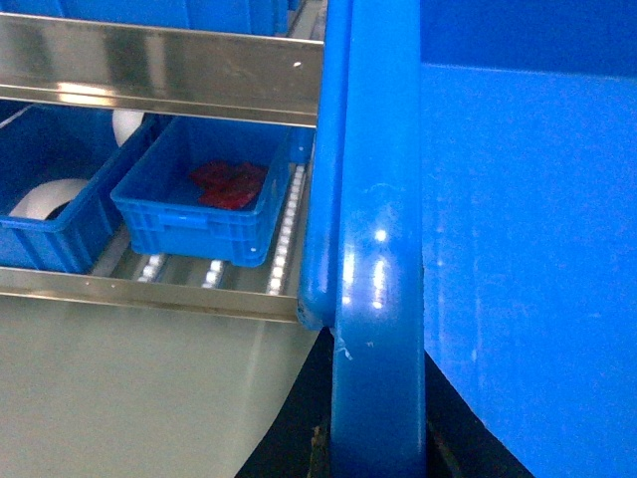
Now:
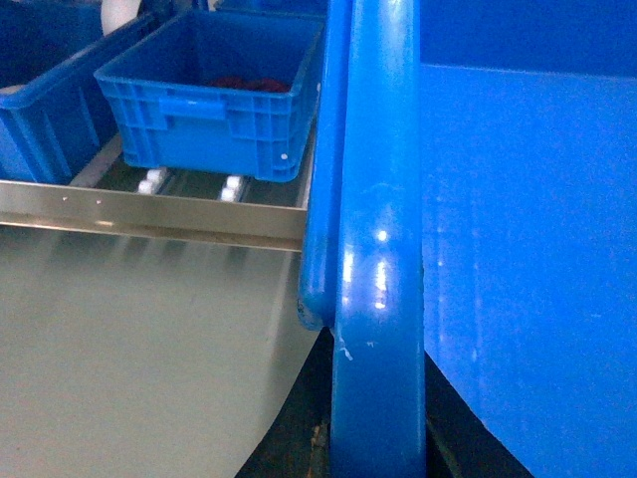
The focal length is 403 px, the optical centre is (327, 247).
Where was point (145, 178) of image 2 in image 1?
[148, 263]
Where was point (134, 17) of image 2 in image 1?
[139, 125]
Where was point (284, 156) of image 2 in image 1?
[253, 249]
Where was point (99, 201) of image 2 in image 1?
[113, 286]
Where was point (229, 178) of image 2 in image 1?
[212, 262]
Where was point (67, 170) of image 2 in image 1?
[89, 261]
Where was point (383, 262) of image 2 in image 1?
moved
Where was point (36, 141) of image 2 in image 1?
[68, 247]
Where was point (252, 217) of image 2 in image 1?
[228, 298]
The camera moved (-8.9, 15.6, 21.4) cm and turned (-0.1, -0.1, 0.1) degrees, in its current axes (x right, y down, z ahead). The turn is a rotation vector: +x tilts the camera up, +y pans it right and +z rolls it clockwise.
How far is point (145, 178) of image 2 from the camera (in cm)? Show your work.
Match in image 1: (148, 263)
Lens distortion: small
Without the rotation = (148, 263) rotated by (0.1, 0.1, -0.1) degrees = (149, 263)
Shift in y = 263 - 178 = 85 px
Pixels from centre = 263 - 247 = 16 px
Depth = (focal length × move down - pixels from centre × move ahead) / shift = (403 × 15.6 - 16 × 21.4) / 85 = (6286.8 - 342.4) / 85 = 5944.4 / 85 = 69.9 cm
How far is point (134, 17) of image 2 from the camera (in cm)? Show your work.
Match in image 1: (139, 125)
Lens distortion: small
Without the rotation = (139, 125) rotated by (0.1, 0.1, -0.1) degrees = (140, 125)
Shift in y = 125 - 17 = 108 px
Pixels from centre = 125 - 247 = -122 px
Depth = (focal length × move down - pixels from centre × move ahead) / shift = (403 × 15.6 - (-122) × 21.4) / 108 = (6286.8 - (-2610.8)) / 108 = 8897.6 / 108 = 82.4 cm
